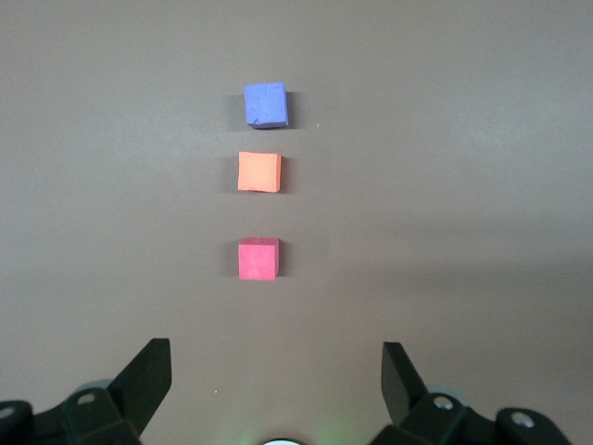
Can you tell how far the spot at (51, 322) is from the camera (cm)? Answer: It's roughly 67.9 cm from the lens.
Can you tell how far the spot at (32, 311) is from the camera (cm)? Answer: It's roughly 67.7 cm from the lens.
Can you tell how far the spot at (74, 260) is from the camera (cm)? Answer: It's roughly 65.8 cm from the lens.
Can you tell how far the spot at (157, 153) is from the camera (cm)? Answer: It's roughly 62.2 cm from the lens.
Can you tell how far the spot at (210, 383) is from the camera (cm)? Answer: It's roughly 68.7 cm from the lens.
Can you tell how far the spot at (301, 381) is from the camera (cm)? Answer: It's roughly 67.8 cm from the lens.
